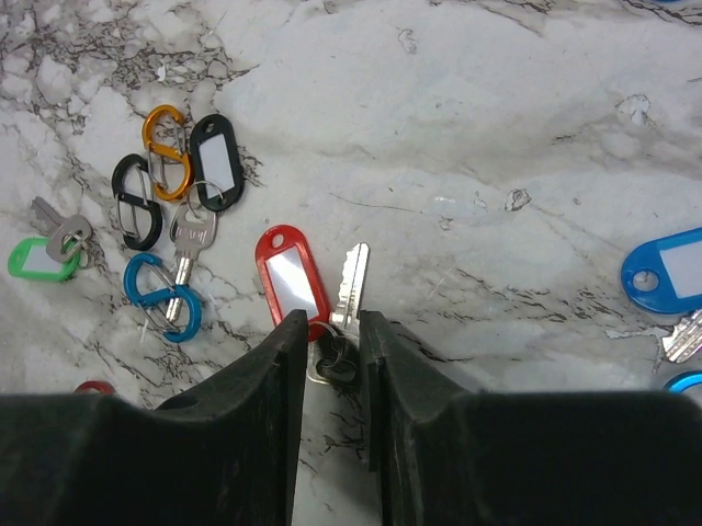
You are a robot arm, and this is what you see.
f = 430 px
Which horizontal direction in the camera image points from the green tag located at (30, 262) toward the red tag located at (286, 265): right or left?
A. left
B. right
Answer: B
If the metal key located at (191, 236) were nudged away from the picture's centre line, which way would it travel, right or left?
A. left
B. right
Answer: A
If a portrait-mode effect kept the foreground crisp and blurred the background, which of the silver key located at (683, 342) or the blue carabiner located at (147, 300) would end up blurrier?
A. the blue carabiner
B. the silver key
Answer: A
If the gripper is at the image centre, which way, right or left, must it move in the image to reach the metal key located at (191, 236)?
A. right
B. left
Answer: B
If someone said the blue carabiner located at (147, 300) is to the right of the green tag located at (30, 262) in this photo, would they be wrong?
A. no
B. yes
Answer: A
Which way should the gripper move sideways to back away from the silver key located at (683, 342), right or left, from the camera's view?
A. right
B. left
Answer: B
